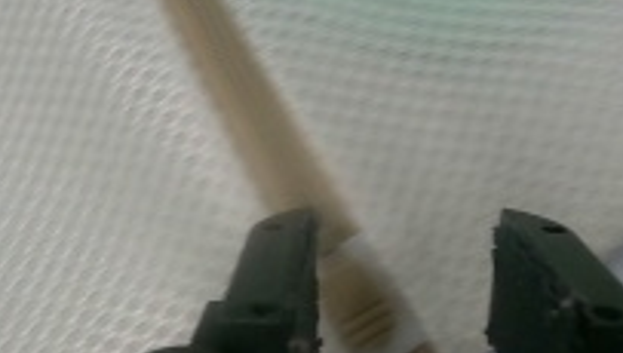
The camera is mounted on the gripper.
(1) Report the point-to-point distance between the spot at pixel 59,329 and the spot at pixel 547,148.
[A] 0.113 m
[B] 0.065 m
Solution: A
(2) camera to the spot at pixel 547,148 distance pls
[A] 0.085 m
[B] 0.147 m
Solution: B
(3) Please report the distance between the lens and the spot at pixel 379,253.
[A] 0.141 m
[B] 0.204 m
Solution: A
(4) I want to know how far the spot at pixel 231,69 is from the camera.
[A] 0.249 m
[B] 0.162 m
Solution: B
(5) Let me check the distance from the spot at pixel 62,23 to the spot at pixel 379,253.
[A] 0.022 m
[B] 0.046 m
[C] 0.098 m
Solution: C
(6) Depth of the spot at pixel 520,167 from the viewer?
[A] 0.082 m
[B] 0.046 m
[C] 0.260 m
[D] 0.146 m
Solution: D
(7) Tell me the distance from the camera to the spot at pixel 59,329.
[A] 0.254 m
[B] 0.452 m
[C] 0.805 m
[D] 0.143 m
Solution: D
